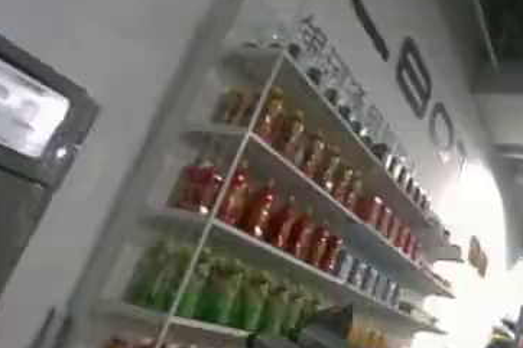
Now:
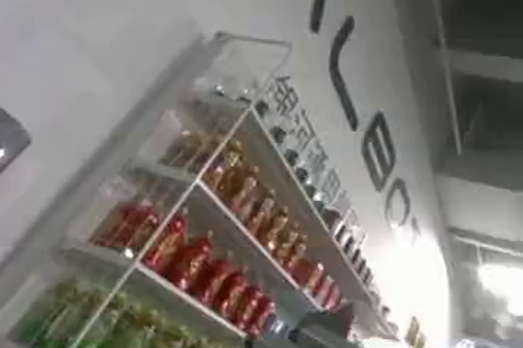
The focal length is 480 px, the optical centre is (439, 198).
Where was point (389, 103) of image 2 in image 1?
[416, 26]
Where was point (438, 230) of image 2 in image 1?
[484, 149]
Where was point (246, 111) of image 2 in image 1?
[280, 58]
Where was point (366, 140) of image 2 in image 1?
[399, 69]
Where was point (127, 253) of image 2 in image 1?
[203, 210]
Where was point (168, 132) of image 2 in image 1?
[211, 91]
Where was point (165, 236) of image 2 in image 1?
[232, 190]
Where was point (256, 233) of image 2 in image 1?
[313, 176]
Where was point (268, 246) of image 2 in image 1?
[326, 187]
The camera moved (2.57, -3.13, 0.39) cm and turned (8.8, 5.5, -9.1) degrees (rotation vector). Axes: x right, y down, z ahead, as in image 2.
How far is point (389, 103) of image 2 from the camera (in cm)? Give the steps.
Same point in image 1: (416, 26)
Lens distortion: small
Without the rotation = (416, 26) rotated by (-8.8, -5.5, 9.1) degrees = (392, 99)
Disparity in y = 99 − 103 = -4 px, too small to triangulate
Depth by eye ≈ 365.5 cm
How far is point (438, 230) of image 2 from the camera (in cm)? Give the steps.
Same point in image 1: (484, 149)
Lens distortion: small
Without the rotation = (484, 149) rotated by (-8.8, -5.5, 9.1) degrees = (439, 227)
Disparity in y = 227 − 230 = -3 px, too small to triangulate
Depth by eye ≈ 560.6 cm
